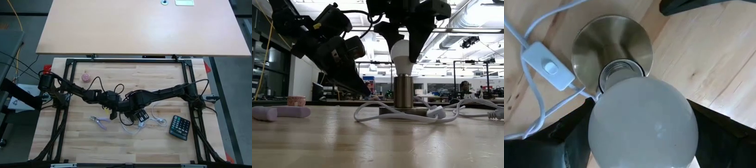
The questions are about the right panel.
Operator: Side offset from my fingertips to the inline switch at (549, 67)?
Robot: 0.09 m left
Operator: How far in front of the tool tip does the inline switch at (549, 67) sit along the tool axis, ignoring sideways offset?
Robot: 0.08 m
